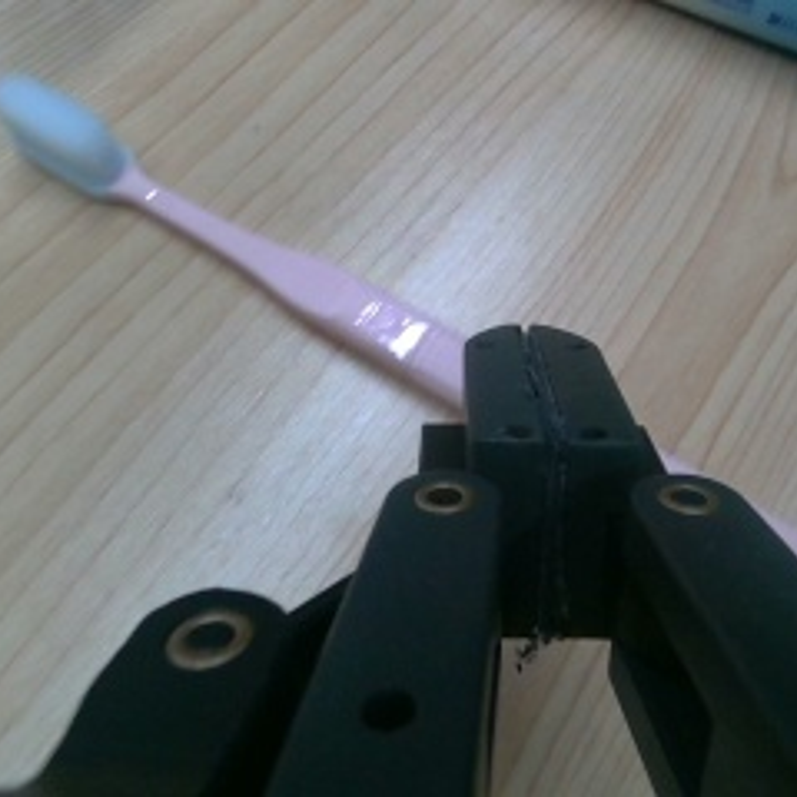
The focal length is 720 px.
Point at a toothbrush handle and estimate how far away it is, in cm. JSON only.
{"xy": [356, 313], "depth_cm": 14.7}
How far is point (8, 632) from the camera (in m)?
0.120
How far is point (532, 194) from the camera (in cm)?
16.3
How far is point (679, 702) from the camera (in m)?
0.071
